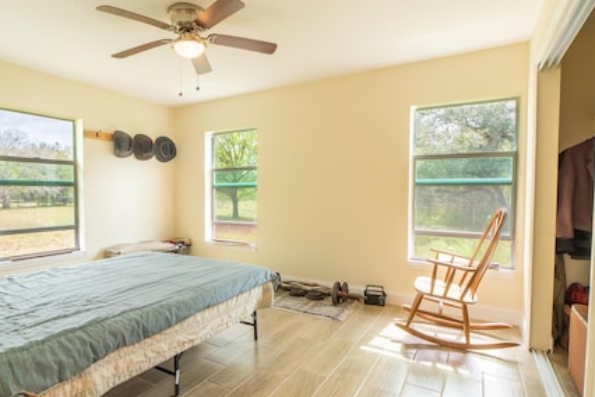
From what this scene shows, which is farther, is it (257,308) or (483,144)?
(483,144)

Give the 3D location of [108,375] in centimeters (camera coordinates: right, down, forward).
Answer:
(-89, 83, 151)

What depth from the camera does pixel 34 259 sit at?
11.0 feet

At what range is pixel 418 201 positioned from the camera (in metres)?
3.70

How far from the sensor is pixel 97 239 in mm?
3984

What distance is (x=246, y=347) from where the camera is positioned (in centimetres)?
265

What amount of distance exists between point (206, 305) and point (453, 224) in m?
2.59

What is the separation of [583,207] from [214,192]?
401cm

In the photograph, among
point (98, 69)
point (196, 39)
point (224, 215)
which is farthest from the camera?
point (224, 215)

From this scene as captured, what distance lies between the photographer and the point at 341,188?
396 cm

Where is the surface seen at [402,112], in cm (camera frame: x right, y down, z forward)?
(105, -88, 364)

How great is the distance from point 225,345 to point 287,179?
7.18 ft

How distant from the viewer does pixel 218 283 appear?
231cm

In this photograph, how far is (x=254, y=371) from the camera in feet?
7.58

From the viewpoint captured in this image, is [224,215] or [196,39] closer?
[196,39]

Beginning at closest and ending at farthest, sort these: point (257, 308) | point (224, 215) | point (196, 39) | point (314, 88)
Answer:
1. point (196, 39)
2. point (257, 308)
3. point (314, 88)
4. point (224, 215)

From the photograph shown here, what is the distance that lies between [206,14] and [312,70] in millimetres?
1849

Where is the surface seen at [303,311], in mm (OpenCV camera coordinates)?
(40, 1150, 3503)

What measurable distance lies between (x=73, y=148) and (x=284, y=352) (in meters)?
3.34

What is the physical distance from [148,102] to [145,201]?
1.40 meters

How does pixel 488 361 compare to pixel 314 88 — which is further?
pixel 314 88

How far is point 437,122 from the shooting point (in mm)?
3601

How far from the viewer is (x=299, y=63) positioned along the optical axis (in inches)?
137
